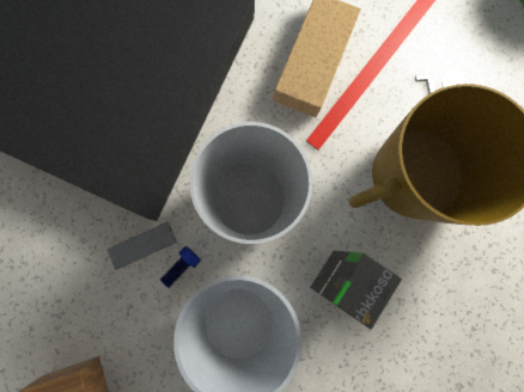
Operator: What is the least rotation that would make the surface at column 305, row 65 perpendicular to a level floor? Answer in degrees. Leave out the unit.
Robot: 90
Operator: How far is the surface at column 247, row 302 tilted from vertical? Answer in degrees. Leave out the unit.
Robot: 90
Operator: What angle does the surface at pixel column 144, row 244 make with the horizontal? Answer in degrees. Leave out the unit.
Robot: 0
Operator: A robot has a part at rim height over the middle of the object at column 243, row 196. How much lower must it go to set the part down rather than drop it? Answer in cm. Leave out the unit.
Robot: 12.3
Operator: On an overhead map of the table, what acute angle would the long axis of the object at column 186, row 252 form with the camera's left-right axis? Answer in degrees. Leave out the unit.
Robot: 47
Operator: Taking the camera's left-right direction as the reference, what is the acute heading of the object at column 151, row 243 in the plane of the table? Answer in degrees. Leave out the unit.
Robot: 25
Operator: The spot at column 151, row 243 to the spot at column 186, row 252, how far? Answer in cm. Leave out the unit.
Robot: 3.3
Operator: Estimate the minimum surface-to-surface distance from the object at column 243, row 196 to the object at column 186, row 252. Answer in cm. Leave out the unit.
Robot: 3.1
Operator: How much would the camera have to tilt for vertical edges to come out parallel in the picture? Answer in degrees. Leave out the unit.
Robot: 84
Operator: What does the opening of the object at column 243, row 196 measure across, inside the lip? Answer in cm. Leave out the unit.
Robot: 7.1
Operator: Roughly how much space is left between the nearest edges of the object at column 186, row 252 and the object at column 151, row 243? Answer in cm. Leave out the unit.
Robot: 0.8
